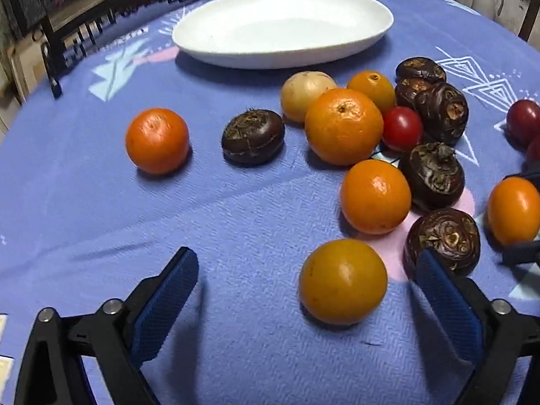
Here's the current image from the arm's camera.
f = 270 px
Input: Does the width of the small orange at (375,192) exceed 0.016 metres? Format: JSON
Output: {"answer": true}
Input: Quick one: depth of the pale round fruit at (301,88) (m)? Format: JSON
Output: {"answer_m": 0.175}
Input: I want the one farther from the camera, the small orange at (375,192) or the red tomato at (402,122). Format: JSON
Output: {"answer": "red tomato"}
